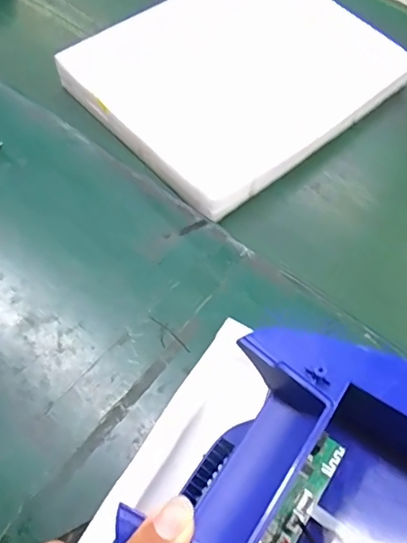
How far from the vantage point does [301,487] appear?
246 mm

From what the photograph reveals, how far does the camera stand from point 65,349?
18.72 inches

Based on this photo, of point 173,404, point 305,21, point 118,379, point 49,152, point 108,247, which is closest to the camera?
point 173,404

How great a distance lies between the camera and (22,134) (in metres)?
0.594

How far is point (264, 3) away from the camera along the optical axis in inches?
28.26

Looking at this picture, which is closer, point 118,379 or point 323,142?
point 118,379

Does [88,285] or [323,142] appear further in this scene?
[323,142]

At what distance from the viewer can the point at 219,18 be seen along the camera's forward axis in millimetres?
692

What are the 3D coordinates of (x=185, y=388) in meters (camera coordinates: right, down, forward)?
(-0.015, 0.095, 0.419)

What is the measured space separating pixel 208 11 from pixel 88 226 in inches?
14.11

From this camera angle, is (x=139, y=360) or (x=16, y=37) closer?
(x=139, y=360)

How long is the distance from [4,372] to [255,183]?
0.313m

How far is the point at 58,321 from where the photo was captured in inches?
19.29

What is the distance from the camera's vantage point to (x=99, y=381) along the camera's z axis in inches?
18.23

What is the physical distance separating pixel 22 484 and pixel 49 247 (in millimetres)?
223

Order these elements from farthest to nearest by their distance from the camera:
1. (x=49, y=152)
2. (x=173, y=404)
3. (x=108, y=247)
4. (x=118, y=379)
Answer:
(x=49, y=152)
(x=108, y=247)
(x=118, y=379)
(x=173, y=404)

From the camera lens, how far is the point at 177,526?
19.1 cm

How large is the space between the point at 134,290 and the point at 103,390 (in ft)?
0.336

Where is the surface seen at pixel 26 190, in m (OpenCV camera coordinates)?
(-0.191, -0.087, 0.563)

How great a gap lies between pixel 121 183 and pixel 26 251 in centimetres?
12.7

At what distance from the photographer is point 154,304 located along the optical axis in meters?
0.503

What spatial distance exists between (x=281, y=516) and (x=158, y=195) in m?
0.395

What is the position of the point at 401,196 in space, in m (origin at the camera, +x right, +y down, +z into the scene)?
(0.282, -0.106, 0.729)
